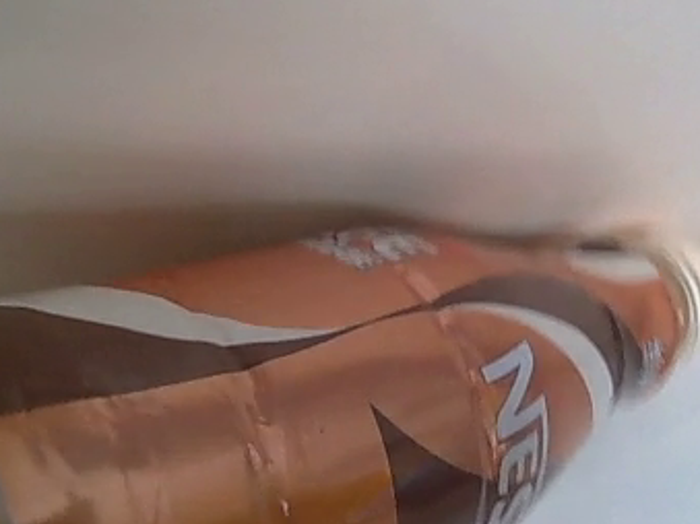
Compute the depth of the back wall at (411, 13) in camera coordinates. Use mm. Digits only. 104
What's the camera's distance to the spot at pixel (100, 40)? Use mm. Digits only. 96
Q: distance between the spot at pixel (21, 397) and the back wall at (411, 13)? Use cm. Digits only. 6
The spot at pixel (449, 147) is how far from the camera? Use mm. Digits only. 133
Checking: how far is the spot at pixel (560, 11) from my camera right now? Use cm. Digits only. 11
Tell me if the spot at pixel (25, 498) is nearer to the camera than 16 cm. Yep.
